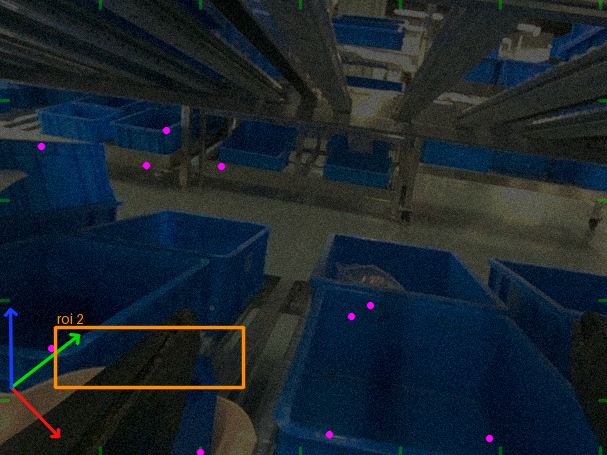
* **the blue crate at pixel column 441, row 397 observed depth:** 77 cm
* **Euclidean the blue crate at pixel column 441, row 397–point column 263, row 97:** 78 cm
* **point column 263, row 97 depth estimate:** 111 cm
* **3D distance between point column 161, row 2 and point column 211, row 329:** 63 cm
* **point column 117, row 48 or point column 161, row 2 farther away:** point column 117, row 48
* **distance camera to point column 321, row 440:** 36 cm
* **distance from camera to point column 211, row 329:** 91 cm
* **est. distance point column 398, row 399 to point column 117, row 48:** 70 cm
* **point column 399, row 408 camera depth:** 73 cm
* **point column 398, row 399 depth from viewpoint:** 75 cm
